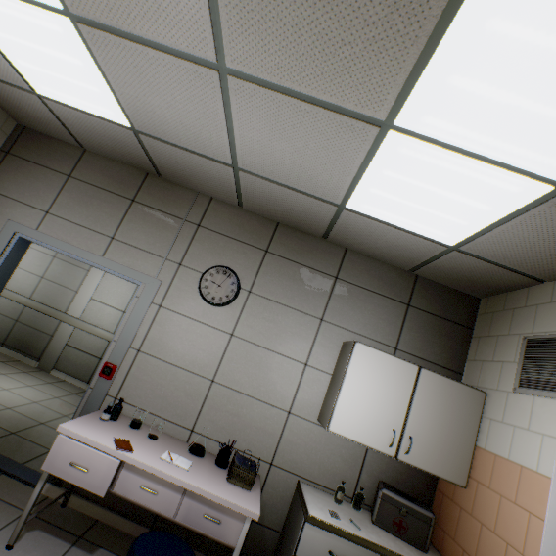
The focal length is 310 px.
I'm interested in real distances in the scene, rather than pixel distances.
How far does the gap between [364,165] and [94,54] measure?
6.49 feet

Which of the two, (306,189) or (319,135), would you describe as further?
(306,189)

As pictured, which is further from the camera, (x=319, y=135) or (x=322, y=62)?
(x=319, y=135)

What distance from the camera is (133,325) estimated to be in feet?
10.4

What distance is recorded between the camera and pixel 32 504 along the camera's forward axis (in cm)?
220

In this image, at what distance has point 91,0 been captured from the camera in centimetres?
168

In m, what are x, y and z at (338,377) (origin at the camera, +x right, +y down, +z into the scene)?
(0.55, 0.92, 2.91)

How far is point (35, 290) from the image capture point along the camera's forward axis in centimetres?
633

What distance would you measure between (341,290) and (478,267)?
125cm

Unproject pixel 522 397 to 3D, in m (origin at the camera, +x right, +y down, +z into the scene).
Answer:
(1.87, 0.92, 2.48)

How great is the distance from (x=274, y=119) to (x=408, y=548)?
3.29m

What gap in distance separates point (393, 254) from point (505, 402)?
61.2 inches

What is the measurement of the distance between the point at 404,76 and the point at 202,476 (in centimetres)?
290

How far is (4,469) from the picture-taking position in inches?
112

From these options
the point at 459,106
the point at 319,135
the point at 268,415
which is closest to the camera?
the point at 459,106

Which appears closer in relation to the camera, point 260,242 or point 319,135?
point 319,135

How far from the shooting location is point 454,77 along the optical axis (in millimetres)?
1401

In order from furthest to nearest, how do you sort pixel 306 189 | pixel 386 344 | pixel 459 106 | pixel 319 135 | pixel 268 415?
pixel 386 344
pixel 268 415
pixel 306 189
pixel 319 135
pixel 459 106

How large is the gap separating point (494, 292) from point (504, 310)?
23 centimetres

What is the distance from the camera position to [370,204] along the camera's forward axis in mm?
2542

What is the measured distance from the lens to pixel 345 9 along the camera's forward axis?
1.30m

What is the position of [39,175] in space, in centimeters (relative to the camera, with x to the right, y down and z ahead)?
(-275, -118, 351)

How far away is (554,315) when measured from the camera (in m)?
2.49
